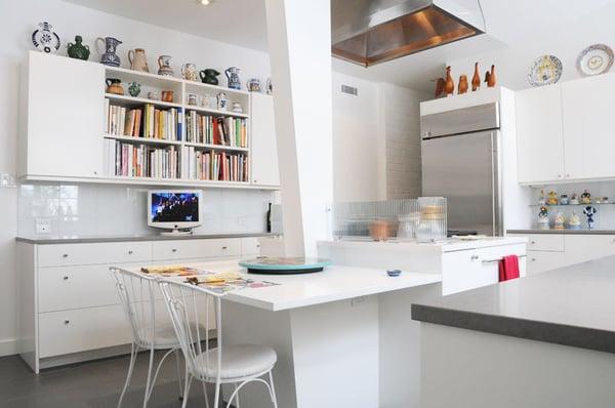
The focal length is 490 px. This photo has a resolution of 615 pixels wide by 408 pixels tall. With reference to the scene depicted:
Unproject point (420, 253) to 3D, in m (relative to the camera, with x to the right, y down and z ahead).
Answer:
(0.52, 0.23, 2.27)

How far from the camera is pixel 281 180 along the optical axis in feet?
8.86

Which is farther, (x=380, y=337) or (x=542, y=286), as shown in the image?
(x=380, y=337)

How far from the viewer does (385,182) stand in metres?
6.16

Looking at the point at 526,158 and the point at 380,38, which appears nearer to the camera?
the point at 380,38

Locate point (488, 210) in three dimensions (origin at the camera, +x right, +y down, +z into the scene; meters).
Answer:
(1.67, 0.06, 4.57)

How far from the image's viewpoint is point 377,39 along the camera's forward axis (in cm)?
274

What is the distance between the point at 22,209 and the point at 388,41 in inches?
118

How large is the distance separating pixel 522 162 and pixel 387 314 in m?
2.87

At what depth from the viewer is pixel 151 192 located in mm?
4188

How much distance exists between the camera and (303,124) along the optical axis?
2.62 meters

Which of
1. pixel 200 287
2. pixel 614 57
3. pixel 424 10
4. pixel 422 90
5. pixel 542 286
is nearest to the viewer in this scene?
pixel 542 286

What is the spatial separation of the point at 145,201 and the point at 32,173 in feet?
3.32

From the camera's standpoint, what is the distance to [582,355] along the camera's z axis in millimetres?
749

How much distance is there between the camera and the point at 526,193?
477 cm

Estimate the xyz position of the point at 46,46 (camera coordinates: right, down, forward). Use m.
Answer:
(-2.00, -1.20, 3.78)

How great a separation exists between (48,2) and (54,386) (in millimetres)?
2900

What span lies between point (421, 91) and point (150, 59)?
374 cm

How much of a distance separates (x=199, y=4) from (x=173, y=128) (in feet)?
3.41

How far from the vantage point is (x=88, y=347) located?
138 inches

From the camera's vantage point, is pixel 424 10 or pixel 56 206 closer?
pixel 424 10

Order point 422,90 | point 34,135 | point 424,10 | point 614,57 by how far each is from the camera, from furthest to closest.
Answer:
point 422,90 > point 614,57 > point 34,135 > point 424,10

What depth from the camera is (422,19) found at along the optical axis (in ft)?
8.14
